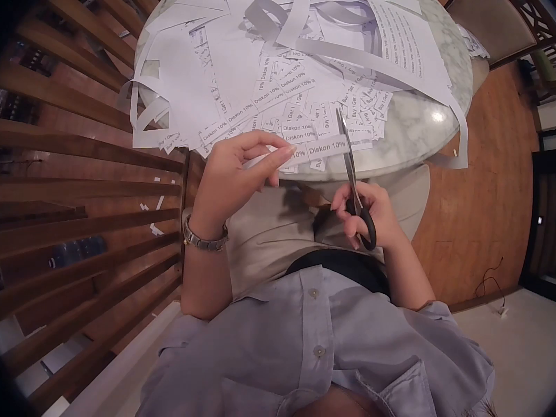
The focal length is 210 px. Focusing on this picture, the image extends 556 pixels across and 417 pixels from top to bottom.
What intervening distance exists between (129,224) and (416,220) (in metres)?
0.806

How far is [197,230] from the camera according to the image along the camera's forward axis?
194 millimetres

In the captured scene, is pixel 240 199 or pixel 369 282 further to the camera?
pixel 369 282

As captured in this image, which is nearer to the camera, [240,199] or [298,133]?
[240,199]

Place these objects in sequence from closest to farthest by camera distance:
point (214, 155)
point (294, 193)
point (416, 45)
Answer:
point (214, 155) → point (416, 45) → point (294, 193)

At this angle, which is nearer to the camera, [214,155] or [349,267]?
[214,155]

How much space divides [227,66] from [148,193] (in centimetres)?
113.4

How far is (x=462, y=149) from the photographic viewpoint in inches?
10.52

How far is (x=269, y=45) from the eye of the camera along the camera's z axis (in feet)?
0.772

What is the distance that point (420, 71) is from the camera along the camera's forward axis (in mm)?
210

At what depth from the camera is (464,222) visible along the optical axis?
916 millimetres

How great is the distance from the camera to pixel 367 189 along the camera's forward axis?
0.708 ft

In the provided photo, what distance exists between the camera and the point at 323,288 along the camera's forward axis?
242mm

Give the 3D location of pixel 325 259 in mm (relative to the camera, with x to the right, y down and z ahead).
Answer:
(71, 77, 311)

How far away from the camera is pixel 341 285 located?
10.74 inches

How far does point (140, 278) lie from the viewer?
24.67 inches

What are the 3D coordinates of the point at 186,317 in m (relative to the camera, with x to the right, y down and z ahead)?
(-0.123, 0.143, 0.239)

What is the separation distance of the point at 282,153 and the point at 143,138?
24.0cm

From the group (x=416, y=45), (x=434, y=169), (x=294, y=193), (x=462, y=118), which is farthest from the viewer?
(x=434, y=169)

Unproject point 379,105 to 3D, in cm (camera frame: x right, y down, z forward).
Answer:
(13.4, -13.8, 23.8)

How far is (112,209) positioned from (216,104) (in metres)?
1.345

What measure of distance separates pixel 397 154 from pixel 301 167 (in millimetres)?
130

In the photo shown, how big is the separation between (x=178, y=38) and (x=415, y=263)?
50.4 cm
